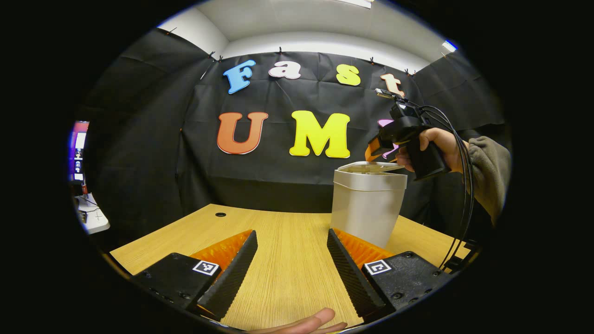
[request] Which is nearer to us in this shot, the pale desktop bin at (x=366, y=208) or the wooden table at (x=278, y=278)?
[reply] The wooden table.
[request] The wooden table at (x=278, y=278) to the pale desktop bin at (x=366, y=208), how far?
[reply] 30.0 cm.
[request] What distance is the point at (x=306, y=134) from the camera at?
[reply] 83.6 cm.
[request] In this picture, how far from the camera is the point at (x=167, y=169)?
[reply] 65.4 cm.
